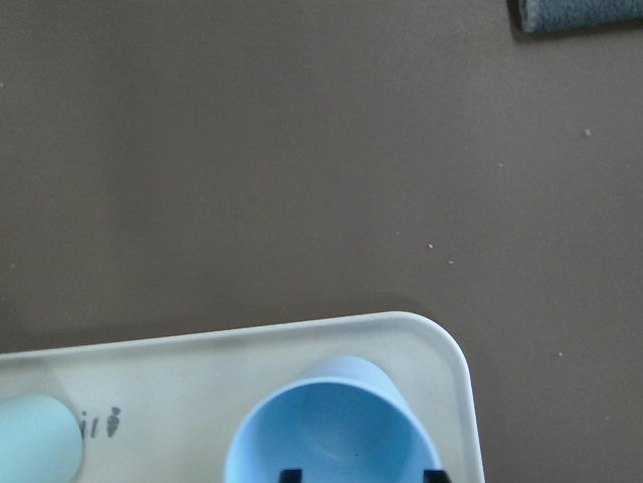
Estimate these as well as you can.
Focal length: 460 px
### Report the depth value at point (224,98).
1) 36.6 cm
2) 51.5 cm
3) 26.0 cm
3

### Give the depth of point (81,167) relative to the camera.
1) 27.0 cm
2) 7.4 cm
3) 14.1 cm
1

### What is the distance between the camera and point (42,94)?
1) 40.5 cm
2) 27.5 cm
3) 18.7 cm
2

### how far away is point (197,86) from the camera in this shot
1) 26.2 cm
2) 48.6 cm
1

